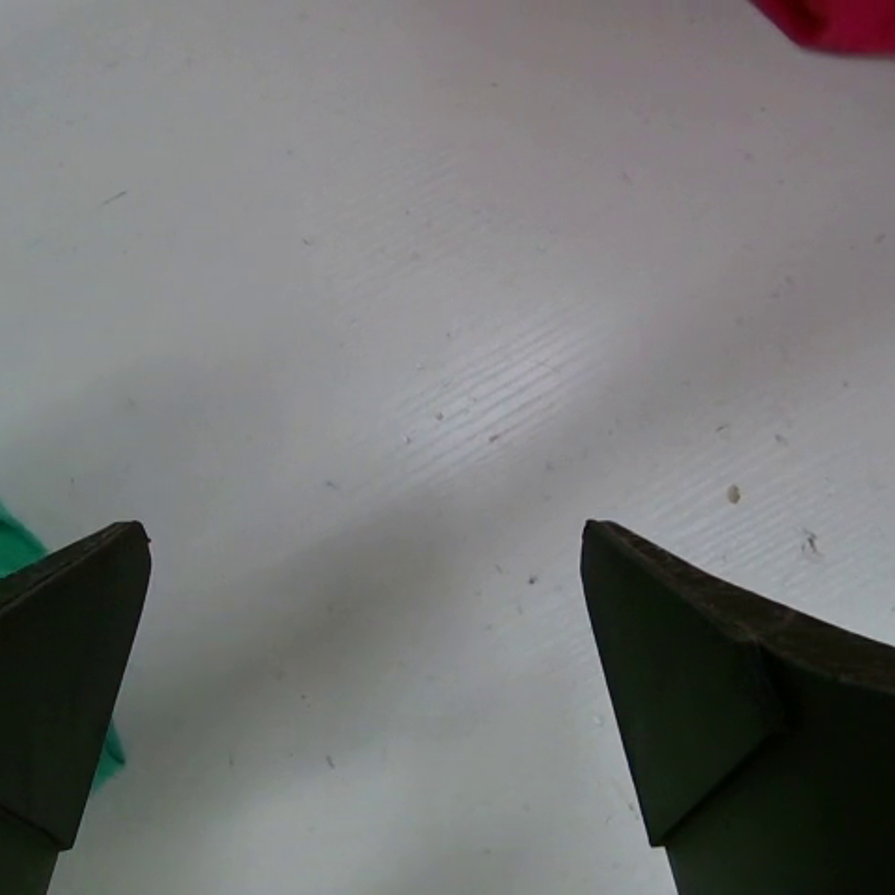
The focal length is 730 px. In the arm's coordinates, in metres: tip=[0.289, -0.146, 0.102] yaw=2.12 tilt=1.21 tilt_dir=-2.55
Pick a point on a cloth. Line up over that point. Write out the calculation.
Cloth: at (839, 27)
Where the gripper would land: (402, 594)
Offset right in the picture ≈ 0.164 m
Offset up in the picture ≈ 0.200 m
Picture right, in the arm's axes = (cos(yaw), sin(yaw)) = (cos(2.12), sin(2.12)) = (-0.522, 0.853)
Picture up, in the arm's axes = (-sin(yaw), cos(yaw)) = (-0.853, -0.522)
Move = offset right × picture right + offset up × picture up = 0.164 × (-0.522, 0.853) + 0.200 × (-0.853, -0.522) = (-0.256, 0.035) m
New position = tip + move = (0.289, -0.146) + (-0.256, 0.035) = (0.033, -0.111) m
Length of the move = √((-0.256)² + 0.035²) = 0.258 m
Lined up to begin with (within 0.02 m)? 0.258 ≥ 0.02, so no
